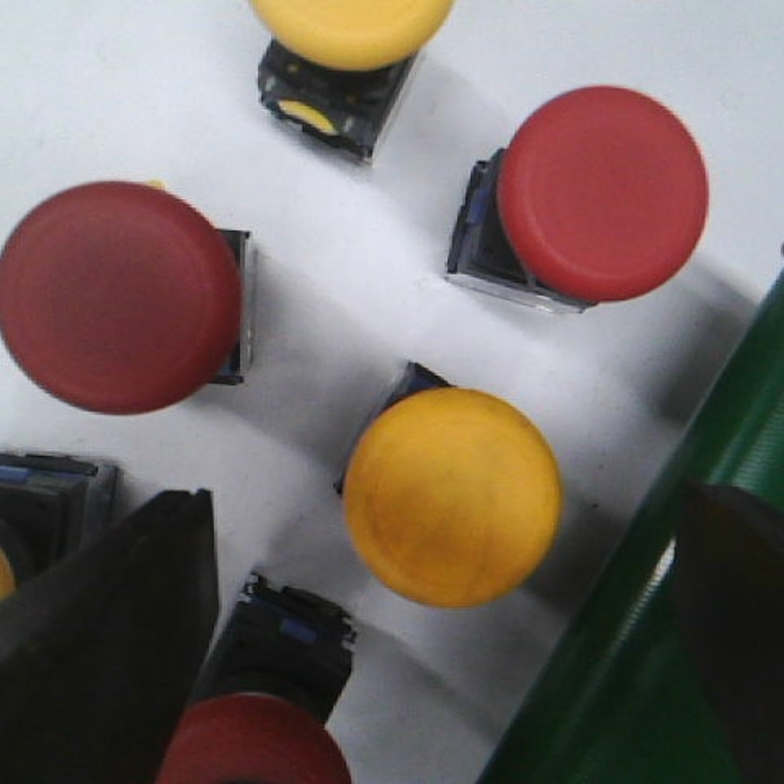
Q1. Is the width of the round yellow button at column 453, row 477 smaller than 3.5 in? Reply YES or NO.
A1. YES.

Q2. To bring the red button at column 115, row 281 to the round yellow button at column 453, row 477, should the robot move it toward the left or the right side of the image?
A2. Right.

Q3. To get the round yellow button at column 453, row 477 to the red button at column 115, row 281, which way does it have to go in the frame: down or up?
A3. Up.

